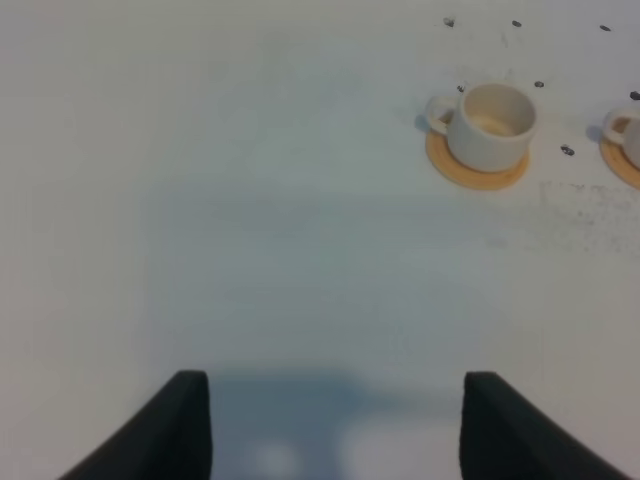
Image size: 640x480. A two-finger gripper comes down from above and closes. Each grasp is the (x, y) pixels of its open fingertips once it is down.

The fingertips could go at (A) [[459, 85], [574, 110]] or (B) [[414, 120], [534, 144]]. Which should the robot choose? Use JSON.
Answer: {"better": "B", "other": "misses"}

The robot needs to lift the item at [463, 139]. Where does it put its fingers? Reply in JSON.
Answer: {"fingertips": [[409, 127], [539, 151]]}

